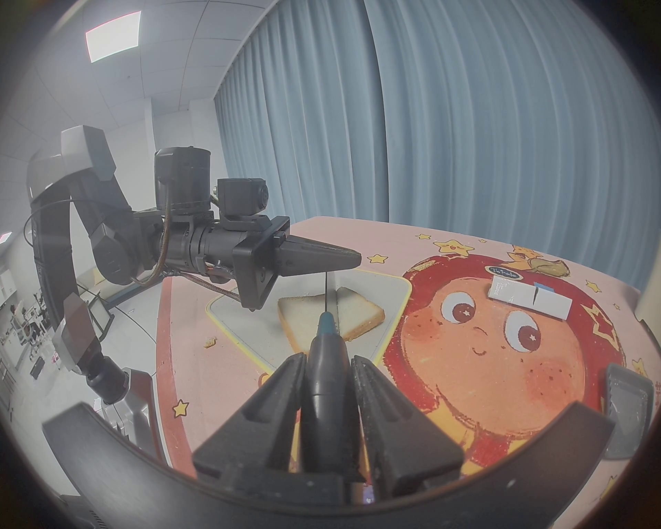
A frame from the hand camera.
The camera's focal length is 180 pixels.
Seen from the camera, point column 195, row 246 lies at a depth of 5.4 in.
The distance between the lens and point column 212, row 407 is 4.5 in.
The distance of point column 249, row 245 from point column 195, row 246 is about 2.7 in.
Checking point column 249, row 245 against point column 259, row 127, the farther from the camera turns out to be point column 259, row 127.
Out of point column 367, row 334 and point column 373, row 390, closest to the camera is point column 373, row 390.
From the viewpoint of this photo, point column 190, row 229 is 5.4 in away.
distance from point column 190, row 229 to point column 367, row 334 is roughly 7.9 in
